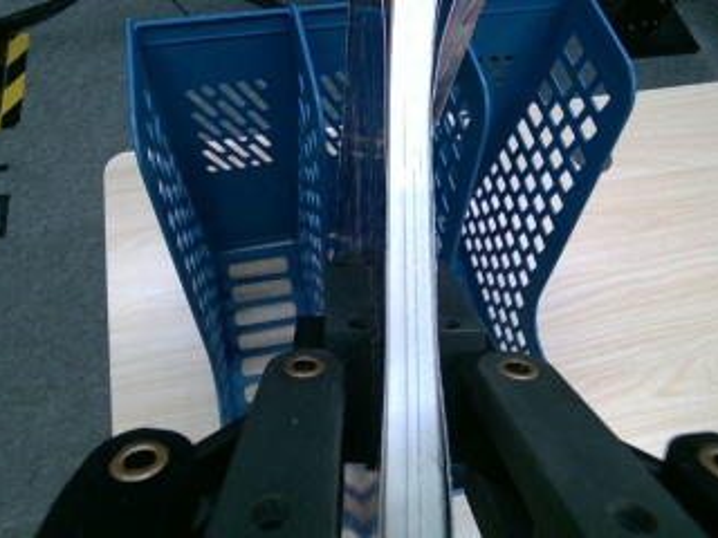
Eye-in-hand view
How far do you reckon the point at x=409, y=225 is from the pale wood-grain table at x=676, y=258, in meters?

The direct distance between the point at x=409, y=225 and the pale wood-grain table at x=676, y=258 works out to 0.575 m.

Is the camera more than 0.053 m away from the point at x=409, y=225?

Yes

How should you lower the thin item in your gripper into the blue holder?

Keep it upright and lower it slowly.

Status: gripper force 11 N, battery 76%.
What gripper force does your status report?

11 N.

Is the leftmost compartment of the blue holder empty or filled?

Empty.

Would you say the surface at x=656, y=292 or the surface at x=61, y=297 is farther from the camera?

Of the pair the surface at x=656, y=292 and the surface at x=61, y=297, the one farther out is the surface at x=61, y=297.

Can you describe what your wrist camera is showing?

My black gripper is holding a thin white-edged item, like a magazine or book, upright over a blue perforated file holder on a pale wooden table.

